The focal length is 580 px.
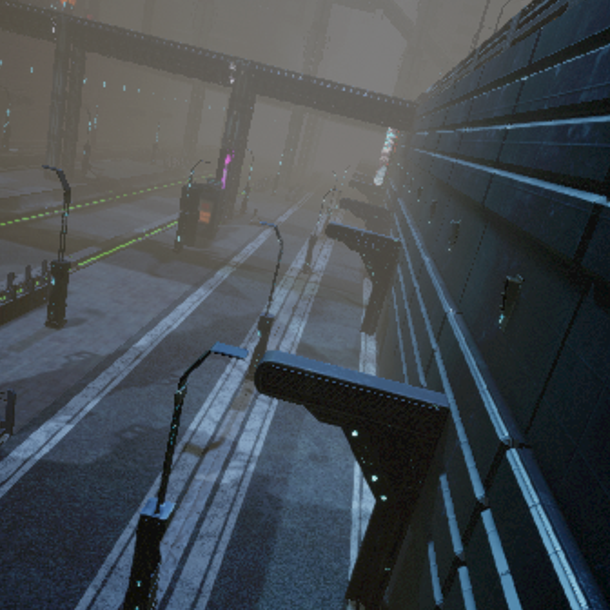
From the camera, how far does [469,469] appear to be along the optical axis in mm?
8564

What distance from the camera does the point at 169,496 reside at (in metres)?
14.0

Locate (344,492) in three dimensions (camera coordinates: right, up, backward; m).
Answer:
(1.08, -5.18, -15.75)

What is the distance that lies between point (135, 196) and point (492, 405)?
2009 inches

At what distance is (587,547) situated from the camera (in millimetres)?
5237

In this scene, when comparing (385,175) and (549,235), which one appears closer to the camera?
(549,235)

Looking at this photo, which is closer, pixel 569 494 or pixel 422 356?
pixel 569 494

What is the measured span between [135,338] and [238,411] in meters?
5.94

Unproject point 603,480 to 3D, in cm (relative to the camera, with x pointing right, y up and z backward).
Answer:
(276, -162, -528)

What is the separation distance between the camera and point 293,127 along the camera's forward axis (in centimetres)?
8000

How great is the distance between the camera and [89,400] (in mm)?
17222

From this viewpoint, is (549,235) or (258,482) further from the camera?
(258,482)

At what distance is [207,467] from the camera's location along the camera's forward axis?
50.5 feet

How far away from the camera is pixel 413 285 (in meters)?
19.8

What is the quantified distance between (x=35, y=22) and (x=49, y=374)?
3592 centimetres

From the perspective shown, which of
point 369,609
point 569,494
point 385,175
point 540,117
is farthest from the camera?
point 385,175

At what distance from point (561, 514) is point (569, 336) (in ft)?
6.76

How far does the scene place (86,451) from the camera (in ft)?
48.8

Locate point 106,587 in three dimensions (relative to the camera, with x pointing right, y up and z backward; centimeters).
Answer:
(-381, -544, -1101)

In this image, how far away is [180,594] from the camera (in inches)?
443

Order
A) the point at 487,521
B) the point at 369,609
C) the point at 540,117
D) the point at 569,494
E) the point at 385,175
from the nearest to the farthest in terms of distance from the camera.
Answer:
the point at 569,494, the point at 487,521, the point at 540,117, the point at 369,609, the point at 385,175

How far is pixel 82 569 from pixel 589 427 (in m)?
9.91

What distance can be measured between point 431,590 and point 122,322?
17.6 metres
